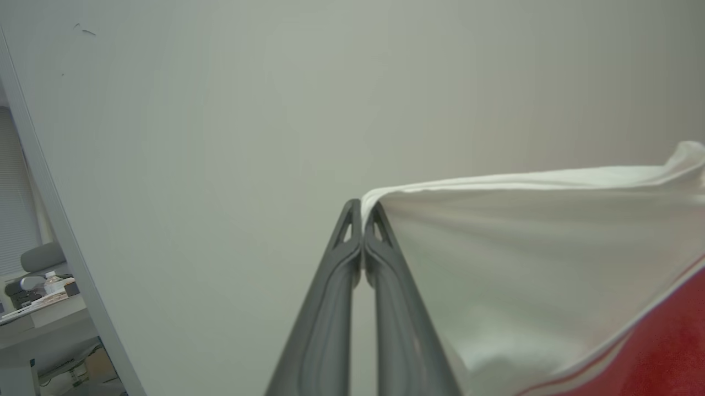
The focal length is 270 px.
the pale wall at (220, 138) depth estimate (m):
0.34
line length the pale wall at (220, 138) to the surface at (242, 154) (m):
0.03
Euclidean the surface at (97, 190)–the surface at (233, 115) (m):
0.17
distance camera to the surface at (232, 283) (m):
0.37
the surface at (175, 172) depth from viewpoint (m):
0.34
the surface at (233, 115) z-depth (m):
0.34
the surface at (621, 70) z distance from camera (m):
0.36
